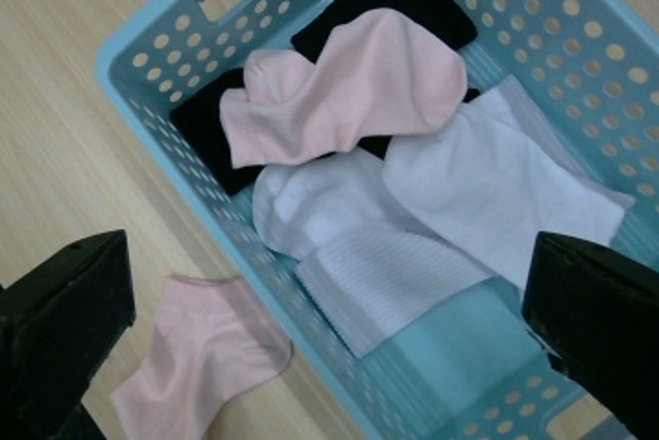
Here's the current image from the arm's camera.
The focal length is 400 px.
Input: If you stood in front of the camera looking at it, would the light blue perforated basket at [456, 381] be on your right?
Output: no
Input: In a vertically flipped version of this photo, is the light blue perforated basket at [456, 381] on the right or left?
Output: right
